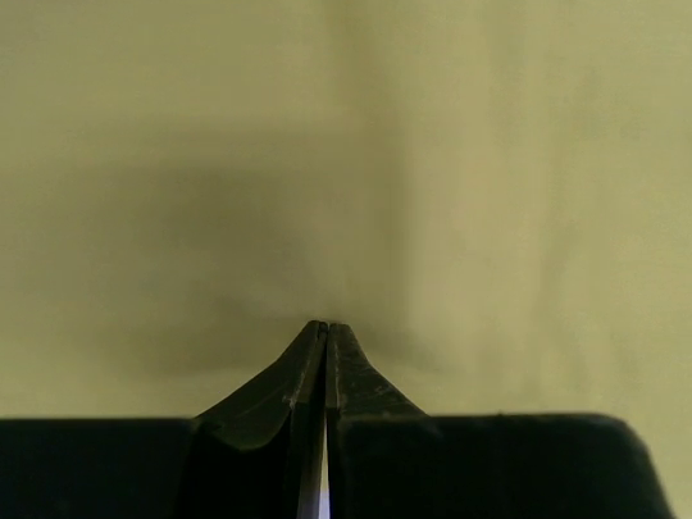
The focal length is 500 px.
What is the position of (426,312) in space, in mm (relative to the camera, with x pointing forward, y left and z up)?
(151, -24, -16)

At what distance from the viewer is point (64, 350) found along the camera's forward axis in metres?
0.163

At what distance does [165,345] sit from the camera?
0.525 feet

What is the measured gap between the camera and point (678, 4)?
11.9cm

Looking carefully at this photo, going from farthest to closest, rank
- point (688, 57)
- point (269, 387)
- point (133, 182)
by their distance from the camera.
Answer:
point (133, 182) > point (688, 57) > point (269, 387)

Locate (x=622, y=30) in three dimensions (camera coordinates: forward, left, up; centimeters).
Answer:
(12.1, -6.6, 5.5)

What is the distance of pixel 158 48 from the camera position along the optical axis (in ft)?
0.425

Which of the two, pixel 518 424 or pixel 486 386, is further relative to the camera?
pixel 486 386

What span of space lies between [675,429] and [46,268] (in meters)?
0.207

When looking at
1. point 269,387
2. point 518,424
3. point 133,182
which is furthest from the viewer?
point 133,182

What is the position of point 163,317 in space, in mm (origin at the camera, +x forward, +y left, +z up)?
(157, 57, -18)

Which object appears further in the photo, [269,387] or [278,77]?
[278,77]

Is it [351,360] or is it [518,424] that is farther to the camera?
[351,360]

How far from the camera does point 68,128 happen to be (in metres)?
0.139

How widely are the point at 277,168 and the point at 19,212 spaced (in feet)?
0.260

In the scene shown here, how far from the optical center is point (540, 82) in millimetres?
126

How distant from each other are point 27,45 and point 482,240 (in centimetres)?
13.3

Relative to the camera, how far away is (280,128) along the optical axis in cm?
13.5

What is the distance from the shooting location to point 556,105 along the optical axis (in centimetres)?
12.7

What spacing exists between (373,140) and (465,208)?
0.032 m

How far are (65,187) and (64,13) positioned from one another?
0.046m

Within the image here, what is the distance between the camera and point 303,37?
4.95 inches
